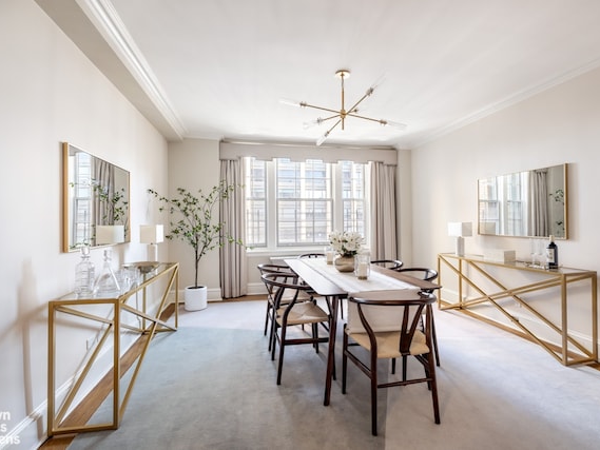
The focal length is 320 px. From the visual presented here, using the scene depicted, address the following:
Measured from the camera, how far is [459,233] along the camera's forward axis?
4077mm

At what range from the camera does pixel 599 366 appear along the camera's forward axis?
2.67 m

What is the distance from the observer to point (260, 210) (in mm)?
5673

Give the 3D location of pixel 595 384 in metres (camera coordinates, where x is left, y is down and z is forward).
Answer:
(-2.26, 1.22, 2.37)

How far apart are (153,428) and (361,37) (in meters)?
3.05

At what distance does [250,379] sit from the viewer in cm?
256

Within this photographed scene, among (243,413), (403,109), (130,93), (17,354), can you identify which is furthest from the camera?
(403,109)

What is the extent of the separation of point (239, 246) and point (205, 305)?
43.1 inches

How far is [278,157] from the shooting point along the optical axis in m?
5.47

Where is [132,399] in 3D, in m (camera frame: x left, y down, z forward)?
(1.19, 1.24, 2.30)

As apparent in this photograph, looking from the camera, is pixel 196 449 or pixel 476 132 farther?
pixel 476 132

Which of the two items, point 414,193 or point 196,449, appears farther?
point 414,193

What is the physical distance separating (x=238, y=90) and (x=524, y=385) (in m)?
3.71

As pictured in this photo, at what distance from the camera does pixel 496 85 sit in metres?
3.26

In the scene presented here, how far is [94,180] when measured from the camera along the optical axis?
2.60 m

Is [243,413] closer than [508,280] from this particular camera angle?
Yes

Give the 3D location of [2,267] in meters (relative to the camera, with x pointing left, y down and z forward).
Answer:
(1.50, 0.21, 1.67)

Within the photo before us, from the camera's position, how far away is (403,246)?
5.82 meters

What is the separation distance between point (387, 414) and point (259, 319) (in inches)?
90.8

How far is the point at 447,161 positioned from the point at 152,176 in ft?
13.9

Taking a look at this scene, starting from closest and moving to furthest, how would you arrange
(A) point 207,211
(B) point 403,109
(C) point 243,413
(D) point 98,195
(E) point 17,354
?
(E) point 17,354, (C) point 243,413, (D) point 98,195, (B) point 403,109, (A) point 207,211

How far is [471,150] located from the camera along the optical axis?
4267mm

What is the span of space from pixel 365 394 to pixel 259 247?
368 centimetres
